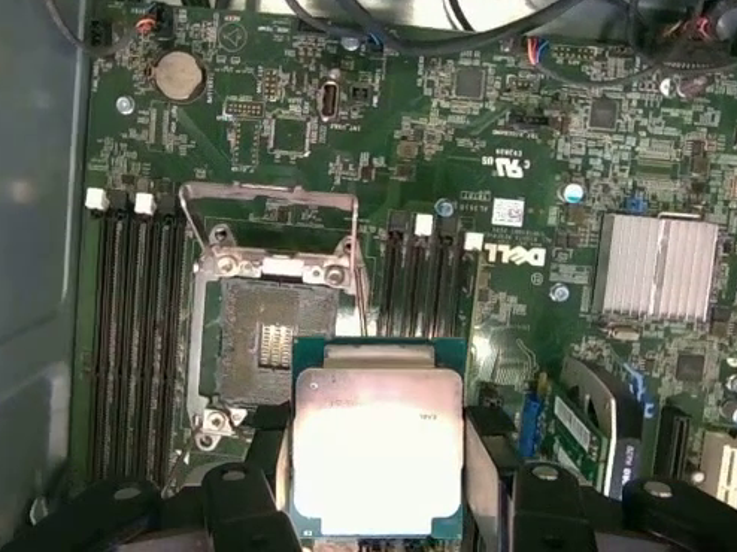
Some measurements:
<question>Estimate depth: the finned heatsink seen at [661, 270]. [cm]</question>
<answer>The finned heatsink seen at [661, 270] sits about 24.6 centimeters away.</answer>
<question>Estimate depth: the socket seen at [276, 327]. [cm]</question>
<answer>The socket seen at [276, 327] sits about 25.9 centimeters away.</answer>
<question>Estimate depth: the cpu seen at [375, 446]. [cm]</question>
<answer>The cpu seen at [375, 446] sits about 14.3 centimeters away.</answer>
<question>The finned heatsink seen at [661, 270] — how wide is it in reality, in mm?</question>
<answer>Maybe 47 millimeters.</answer>
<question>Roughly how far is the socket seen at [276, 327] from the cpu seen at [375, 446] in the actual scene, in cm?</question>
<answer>roughly 12.2 centimeters</answer>
